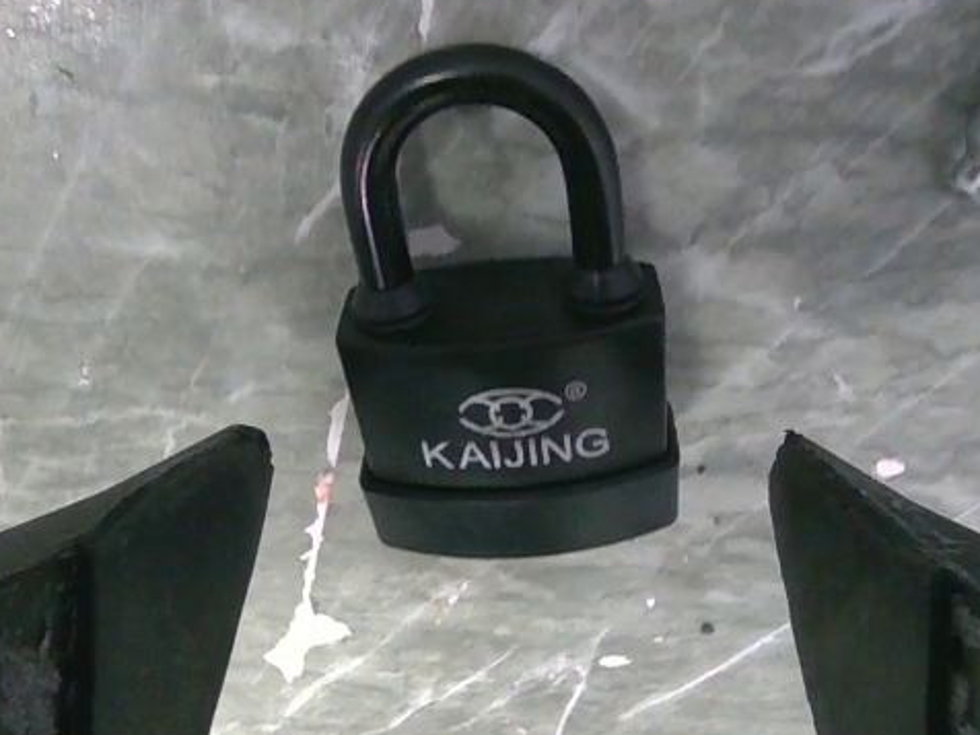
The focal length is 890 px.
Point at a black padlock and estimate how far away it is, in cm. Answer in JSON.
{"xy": [499, 351], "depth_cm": 13.6}
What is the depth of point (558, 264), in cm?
15.0
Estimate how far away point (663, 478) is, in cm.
15.7
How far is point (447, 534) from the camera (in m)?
0.16
